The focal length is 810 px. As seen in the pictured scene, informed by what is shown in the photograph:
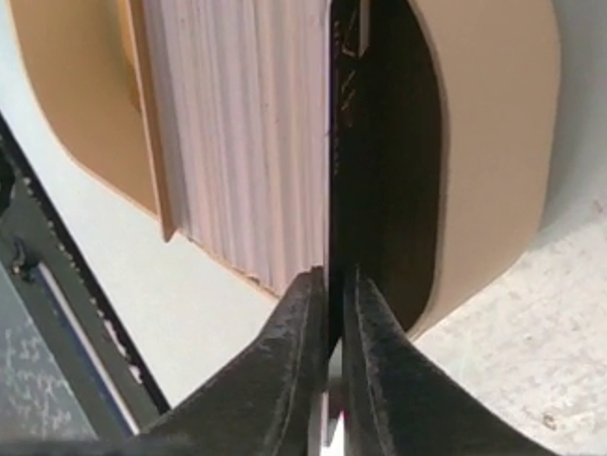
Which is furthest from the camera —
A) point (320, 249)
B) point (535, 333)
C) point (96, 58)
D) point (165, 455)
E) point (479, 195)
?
point (96, 58)

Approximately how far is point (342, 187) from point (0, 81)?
0.343 m

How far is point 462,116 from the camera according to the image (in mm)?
138

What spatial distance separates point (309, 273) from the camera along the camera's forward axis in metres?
0.140

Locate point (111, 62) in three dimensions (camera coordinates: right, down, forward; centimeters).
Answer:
(-6.8, -5.9, 28.9)

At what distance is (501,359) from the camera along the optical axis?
0.707 feet

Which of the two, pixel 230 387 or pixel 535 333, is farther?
pixel 535 333

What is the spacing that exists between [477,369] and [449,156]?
0.102m

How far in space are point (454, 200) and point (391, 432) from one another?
7.6cm

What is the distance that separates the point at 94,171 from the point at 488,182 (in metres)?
0.155

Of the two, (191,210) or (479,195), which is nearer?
(479,195)

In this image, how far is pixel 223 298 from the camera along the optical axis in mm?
330

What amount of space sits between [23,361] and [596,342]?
0.521 meters

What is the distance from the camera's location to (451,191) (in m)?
0.143

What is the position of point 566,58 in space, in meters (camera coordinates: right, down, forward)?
(0.055, -0.035, 0.164)

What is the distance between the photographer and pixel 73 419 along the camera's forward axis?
0.575 metres

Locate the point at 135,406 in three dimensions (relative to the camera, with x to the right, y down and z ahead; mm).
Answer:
(-94, 100, 464)

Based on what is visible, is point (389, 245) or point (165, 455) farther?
point (389, 245)

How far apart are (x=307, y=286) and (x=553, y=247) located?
80mm

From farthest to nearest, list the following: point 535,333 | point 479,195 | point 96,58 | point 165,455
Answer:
point 96,58, point 535,333, point 479,195, point 165,455

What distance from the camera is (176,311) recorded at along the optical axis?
37.5 cm

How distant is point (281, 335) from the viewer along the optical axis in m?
0.109

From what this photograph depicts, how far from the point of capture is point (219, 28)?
17.1cm
